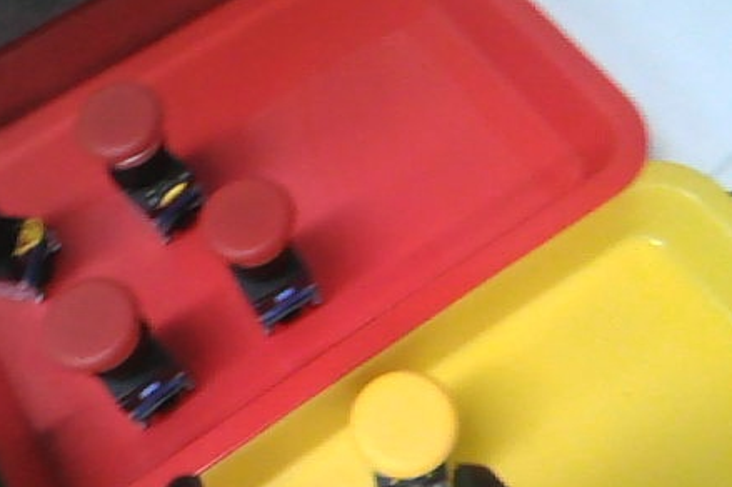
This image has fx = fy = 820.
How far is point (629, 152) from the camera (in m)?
0.368
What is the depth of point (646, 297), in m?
0.371
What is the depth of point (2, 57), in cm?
41.1
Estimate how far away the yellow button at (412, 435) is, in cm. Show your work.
True span: about 3.7 cm
Opposite edges: (375, 379), (434, 468)
Span in the image = sqrt((434 - 375)^2 + (468 - 379)^2) = 107 px
Distance from the camera = focal length * true span / span in the image = 820 * 3.7 / 107 = 28.4 cm
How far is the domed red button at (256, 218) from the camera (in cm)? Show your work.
True span: about 3.6 cm
Opposite edges: (209, 242), (291, 201)
Span in the image = sqrt((291 - 209)^2 + (242 - 201)^2) = 92 px
Distance from the camera = focal length * true span / span in the image = 820 * 3.6 / 92 = 32.1 cm
